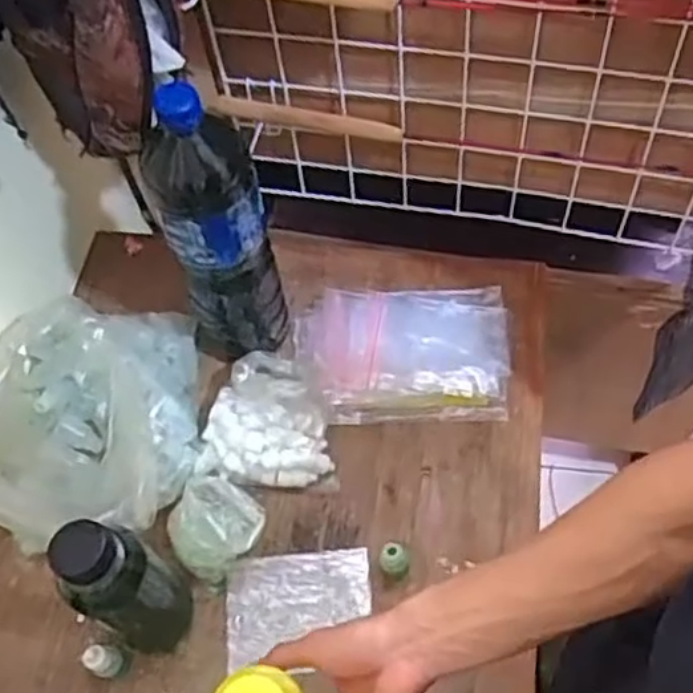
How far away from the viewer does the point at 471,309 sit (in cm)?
82.4

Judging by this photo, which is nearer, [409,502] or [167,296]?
[409,502]

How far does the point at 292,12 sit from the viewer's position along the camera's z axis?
0.72 m

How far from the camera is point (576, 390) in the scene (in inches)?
49.69

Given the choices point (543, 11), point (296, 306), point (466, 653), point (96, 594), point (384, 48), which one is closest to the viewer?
point (466, 653)

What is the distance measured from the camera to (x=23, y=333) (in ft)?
2.48

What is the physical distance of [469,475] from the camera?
752 millimetres

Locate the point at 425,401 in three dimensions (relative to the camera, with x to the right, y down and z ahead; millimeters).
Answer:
(77, 54, 789)

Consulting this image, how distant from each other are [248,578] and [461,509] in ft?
0.64

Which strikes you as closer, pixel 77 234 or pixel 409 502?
pixel 409 502

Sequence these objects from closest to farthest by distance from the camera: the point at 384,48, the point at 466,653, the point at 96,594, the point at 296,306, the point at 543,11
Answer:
the point at 466,653, the point at 96,594, the point at 543,11, the point at 384,48, the point at 296,306

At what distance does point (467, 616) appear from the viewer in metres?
0.49

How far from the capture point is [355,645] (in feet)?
1.73

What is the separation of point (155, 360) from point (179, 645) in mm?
252

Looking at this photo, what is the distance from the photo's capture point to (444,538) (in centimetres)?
72.8

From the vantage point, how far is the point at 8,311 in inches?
30.32

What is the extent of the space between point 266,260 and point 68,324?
0.626 ft

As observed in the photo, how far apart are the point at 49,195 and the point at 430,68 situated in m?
0.38

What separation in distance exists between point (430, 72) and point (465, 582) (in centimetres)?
46.5

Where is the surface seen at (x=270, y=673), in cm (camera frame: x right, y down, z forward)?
(-4.7, 20.4, 51.4)

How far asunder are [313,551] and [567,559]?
0.31 meters

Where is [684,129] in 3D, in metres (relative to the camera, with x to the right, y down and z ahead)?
(0.309, -0.197, 0.730)

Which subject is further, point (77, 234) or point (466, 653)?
point (77, 234)
